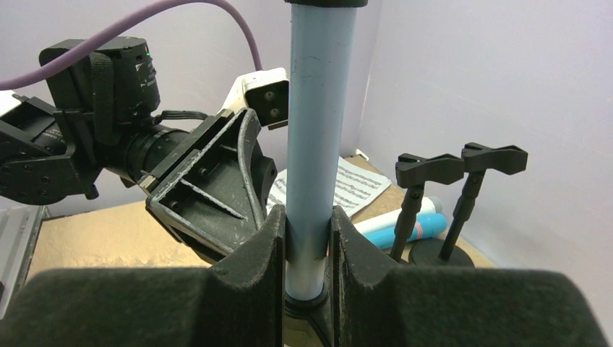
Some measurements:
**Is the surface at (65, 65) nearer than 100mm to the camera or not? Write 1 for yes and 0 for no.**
0

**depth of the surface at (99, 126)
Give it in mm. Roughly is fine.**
Roughly 241mm.

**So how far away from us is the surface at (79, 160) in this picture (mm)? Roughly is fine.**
Roughly 248mm.

